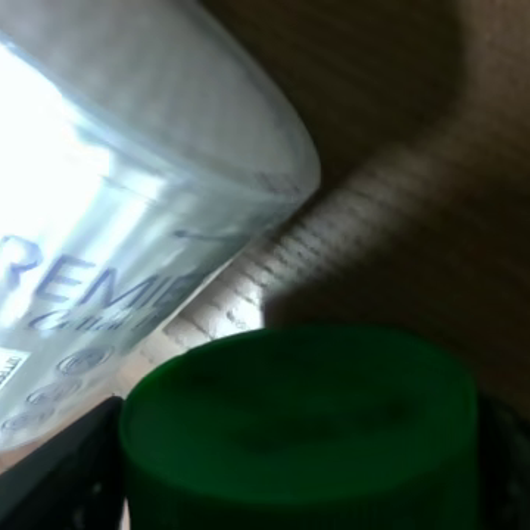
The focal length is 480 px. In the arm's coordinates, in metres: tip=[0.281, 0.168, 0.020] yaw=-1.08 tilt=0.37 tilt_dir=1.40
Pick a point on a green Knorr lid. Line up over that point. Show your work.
Green Knorr lid: pixel (299, 427)
Where the gripper would land: (331, 369)
Offset right in the image ≈ 0.004 m
Offset up in the image ≈ 0.009 m (measured parallel to the ground, though from here the point appears below the landing spot)
Image right, in the arm's axes = (cos(yaw), sin(yaw)) = (cos(-1.08), sin(-1.08)) = (0.471, -0.882)
Image up, in the arm's axes = (-sin(yaw), cos(yaw)) = (0.882, 0.471)
Move = offset right × image right + offset up × image up = 0.004 × (0.471, -0.882) + 0.009 × (0.882, 0.471) = (0.010, 0.001) m
Goal = tip + move = (0.281, 0.168) + (0.010, 0.001) = (0.291, 0.169) m
Length of the move = √(0.010² + 0.001²) = 0.010 m
Lined up to begin with (within 0.02 m)? 0.010 < 0.02, so yes
